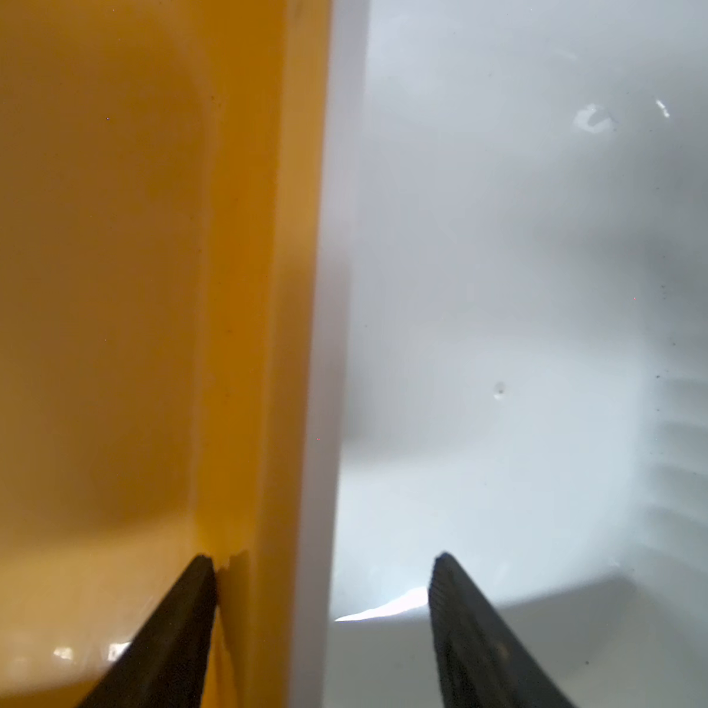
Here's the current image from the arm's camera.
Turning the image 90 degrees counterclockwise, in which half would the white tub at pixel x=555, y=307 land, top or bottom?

Top

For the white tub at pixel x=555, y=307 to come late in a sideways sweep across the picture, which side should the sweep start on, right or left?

Left

